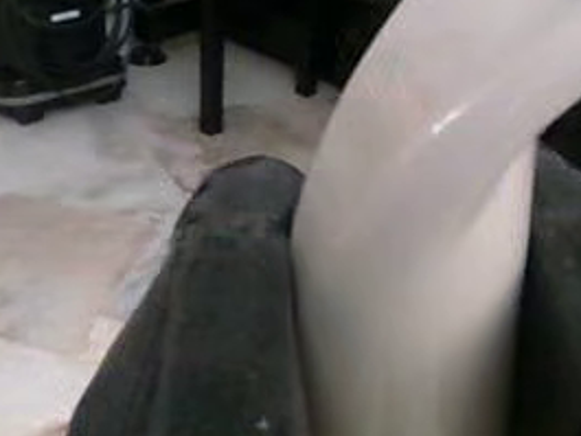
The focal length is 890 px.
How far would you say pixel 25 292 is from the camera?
1.198 meters

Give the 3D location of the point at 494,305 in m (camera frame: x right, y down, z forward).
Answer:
(0.016, 0.007, 0.069)

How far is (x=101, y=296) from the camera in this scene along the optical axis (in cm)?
120.1

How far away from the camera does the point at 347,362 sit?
0.239 feet

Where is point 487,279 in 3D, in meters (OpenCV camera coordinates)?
(0.015, 0.005, 0.067)

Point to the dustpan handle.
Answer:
(529,117)

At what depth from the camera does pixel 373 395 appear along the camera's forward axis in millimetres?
74

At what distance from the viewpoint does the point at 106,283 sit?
122.3 centimetres

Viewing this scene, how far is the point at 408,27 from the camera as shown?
7.2 centimetres

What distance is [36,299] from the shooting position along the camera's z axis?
1.187 m

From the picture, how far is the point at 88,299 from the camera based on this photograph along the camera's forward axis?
1195 millimetres
